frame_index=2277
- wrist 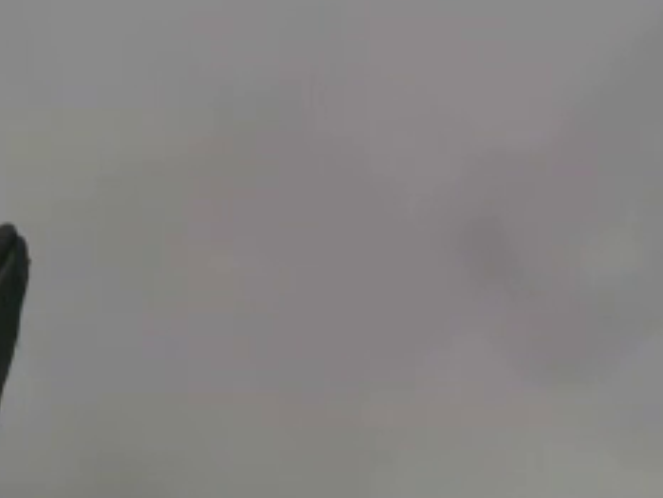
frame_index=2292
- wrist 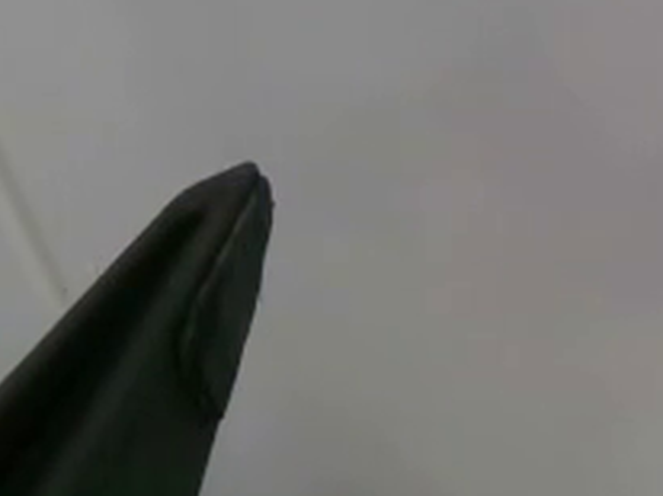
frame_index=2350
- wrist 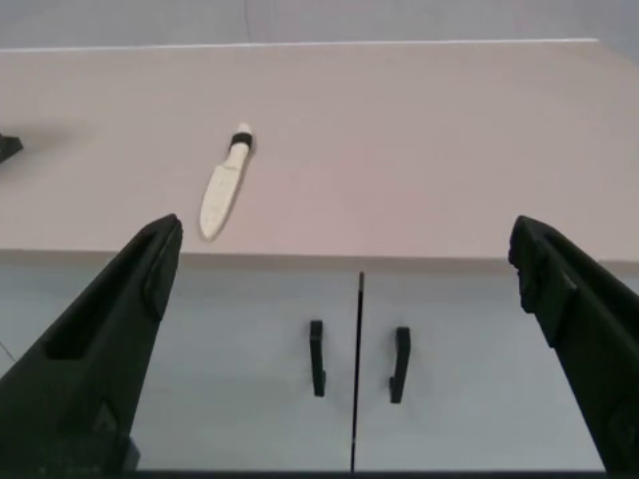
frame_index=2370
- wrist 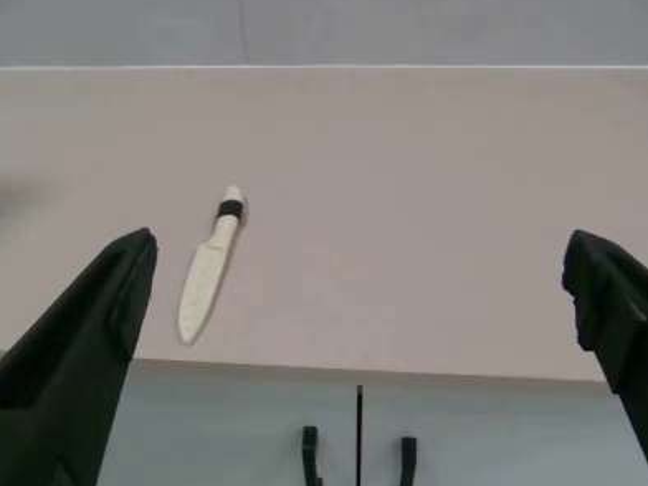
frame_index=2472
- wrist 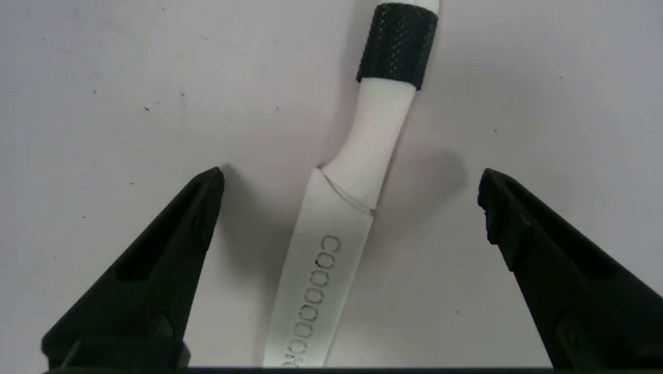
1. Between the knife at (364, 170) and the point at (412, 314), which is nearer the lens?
The knife at (364, 170)
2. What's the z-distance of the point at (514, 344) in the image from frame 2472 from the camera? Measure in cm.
14.0 centimetres
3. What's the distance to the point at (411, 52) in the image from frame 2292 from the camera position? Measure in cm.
30.6 centimetres
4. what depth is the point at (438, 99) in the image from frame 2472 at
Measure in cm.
12.1 centimetres
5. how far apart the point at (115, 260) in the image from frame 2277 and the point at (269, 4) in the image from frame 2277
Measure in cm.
12.9 centimetres
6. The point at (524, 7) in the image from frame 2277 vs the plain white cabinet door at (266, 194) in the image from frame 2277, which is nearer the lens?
The point at (524, 7) in the image from frame 2277
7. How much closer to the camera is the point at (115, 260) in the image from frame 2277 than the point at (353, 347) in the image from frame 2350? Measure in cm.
7.3 centimetres
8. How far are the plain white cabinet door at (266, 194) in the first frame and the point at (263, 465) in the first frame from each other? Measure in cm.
14.0 centimetres
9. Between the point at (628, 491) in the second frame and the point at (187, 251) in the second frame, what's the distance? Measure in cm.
31.8 centimetres
